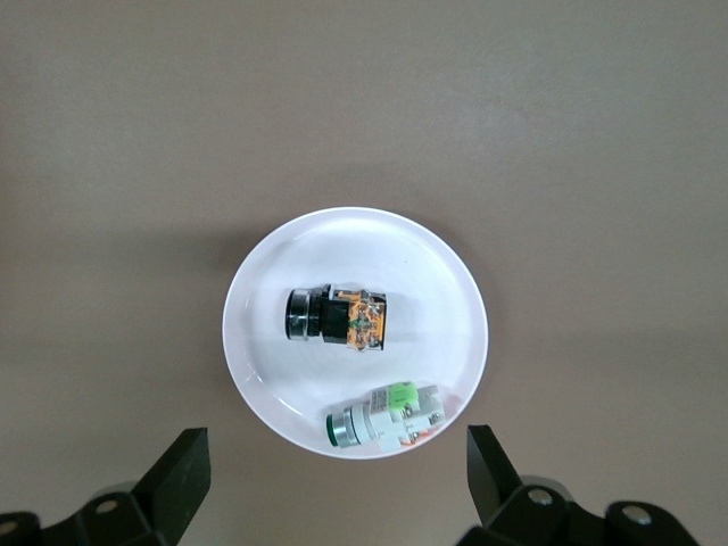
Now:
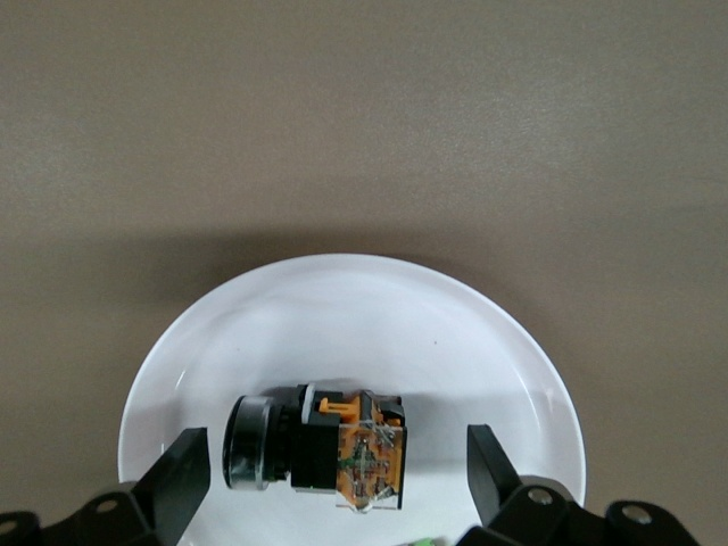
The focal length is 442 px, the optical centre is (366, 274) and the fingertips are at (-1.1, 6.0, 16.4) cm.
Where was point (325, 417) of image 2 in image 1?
[341, 299]
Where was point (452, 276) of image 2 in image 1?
[417, 223]
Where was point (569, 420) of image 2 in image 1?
[480, 312]
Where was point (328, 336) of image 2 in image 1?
[343, 256]
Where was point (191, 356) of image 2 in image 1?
[263, 268]
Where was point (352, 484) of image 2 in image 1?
[356, 335]
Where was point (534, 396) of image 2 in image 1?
[462, 297]
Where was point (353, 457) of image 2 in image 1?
[356, 320]
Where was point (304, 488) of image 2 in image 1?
[329, 337]
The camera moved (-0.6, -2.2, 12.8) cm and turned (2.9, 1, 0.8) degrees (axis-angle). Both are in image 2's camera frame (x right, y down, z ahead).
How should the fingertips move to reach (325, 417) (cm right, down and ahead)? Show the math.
Match in image 1: (341, 299)
Lens distortion: small
Without the rotation = (341, 299) rotated by (-2.9, -1, -0.8) degrees = (334, 322)
Shift in y = 322 - 417 = -95 px
Pixels from centre = 322 - 274 = 48 px
Depth = (focal length × move down - pixels from centre × move ahead) / shift = (442 × (-2.2) - 48 × 12.8) / (-95) = (-972.4 - 614.4) / (-95) = -1586.8 / (-95) = 16.7 cm
Right of the camera = (x - centre x) × depth / focal length = (325 - 366) × 16.7 / 442 = -1.5 cm
Down from the camera = (y - centre y) × depth / focal length = (417 - 274) × 16.7 / 442 = 5.4 cm
From the fingertips = (right, down, depth) - fingertips = (-1.5, 5.4, 16.7) - (-1.1, 6.0, 16.4) = (-0.4, -0.6, 0.3) cm
If I closed now, would that point be between the fingertips? yes
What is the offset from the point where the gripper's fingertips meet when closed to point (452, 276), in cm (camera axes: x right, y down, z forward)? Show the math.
Match in image 1: (417, 223)
Lens distortion: small
Without the rotation = (417, 223) rotated by (-2.9, -1, -0.8) degrees = (408, 245)
Shift in x = 408 - 452 = -44 px
Pixels from centre = 408 - 366 = 42 px
Depth = (focal length × move right - pixels from centre × move ahead) / shift = (442 × (-0.6) - 42 × 12.8) / (-44) = (-265.2 - 537.6) / (-44) = -802.8 / (-44) = 18.2 cm
Right of the camera = (x - centre x) × depth / focal length = (452 - 366) × 18.2 / 442 = 3.5 cm
Down from the camera = (y - centre y) × depth / focal length = (276 - 274) × 18.2 / 442 = 0.1 cm
From the fingertips = (right, down, depth) - fingertips = (3.5, 0.1, 18.2) - (-1.1, 6.0, 16.4) = (4.6, -5.9, 1.8) cm
If I closed now, would that point be between the fingertips? no
